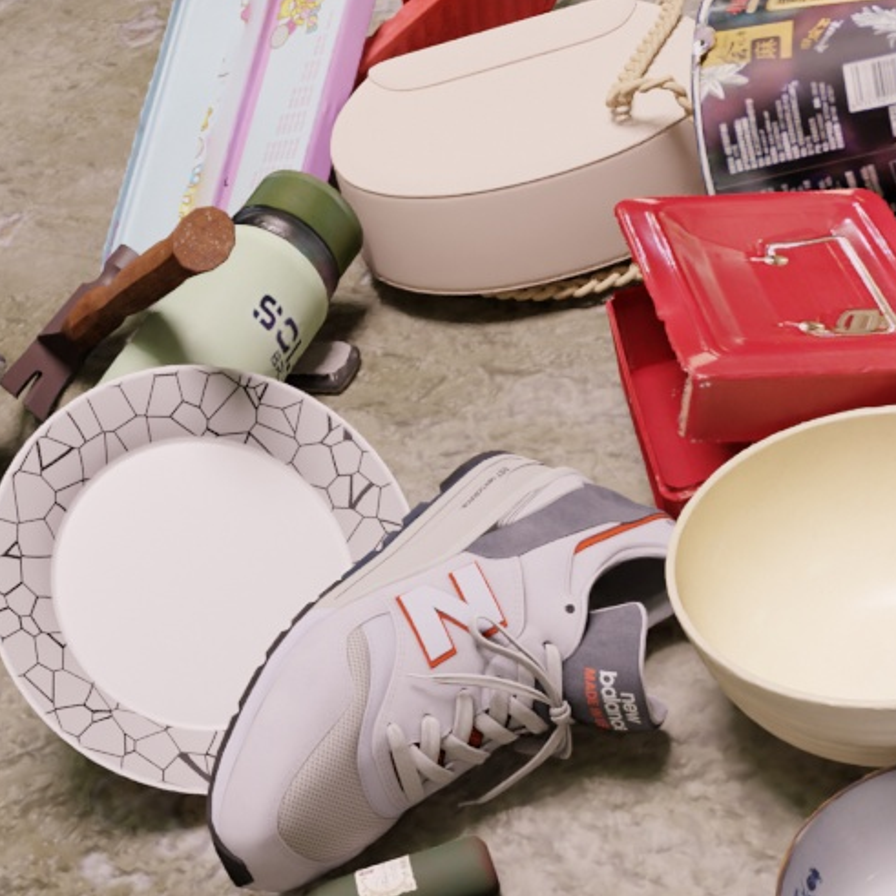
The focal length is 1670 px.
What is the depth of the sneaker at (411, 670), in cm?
64.2
